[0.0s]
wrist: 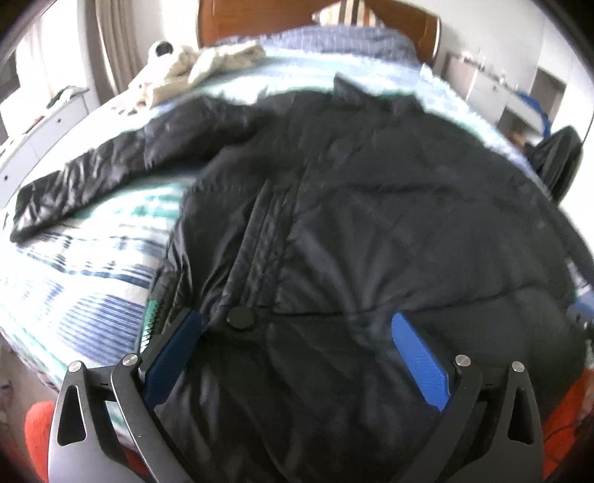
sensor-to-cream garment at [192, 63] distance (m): 0.491
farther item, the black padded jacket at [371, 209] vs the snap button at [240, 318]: black padded jacket
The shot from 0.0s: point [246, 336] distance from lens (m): 0.111
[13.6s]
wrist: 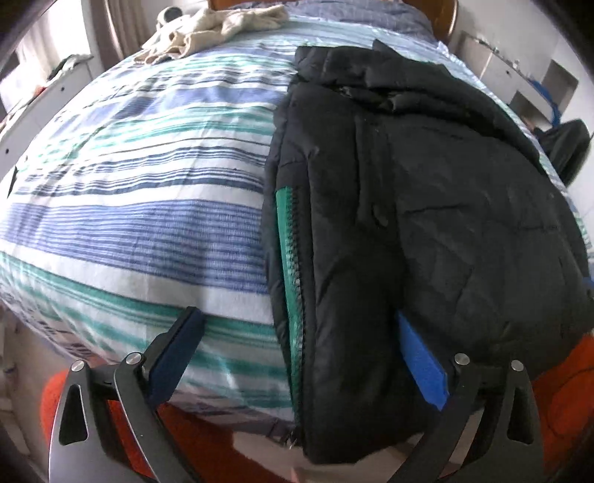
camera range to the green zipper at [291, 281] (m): 0.100
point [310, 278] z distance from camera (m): 0.100
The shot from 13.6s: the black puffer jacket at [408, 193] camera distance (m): 0.130
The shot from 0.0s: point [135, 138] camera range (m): 0.251
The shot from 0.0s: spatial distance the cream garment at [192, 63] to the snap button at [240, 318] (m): 0.780
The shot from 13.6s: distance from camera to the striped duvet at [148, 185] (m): 0.141
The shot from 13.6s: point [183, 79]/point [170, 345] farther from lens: point [183, 79]
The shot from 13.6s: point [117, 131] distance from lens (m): 0.193
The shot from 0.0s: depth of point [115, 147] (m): 0.242
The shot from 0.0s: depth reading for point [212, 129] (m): 0.232
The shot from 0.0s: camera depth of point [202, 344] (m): 0.105
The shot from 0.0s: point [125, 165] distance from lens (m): 0.208
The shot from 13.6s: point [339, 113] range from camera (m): 0.165
